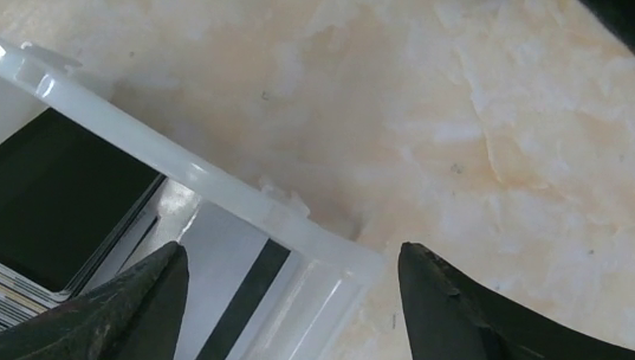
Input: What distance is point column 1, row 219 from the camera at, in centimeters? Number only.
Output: 17.2
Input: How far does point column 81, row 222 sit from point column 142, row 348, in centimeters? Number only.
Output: 9.8
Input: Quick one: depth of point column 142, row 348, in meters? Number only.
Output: 0.106
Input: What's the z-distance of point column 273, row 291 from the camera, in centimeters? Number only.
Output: 25.0
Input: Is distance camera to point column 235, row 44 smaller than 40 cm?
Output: Yes
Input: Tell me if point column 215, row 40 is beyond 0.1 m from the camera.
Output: Yes
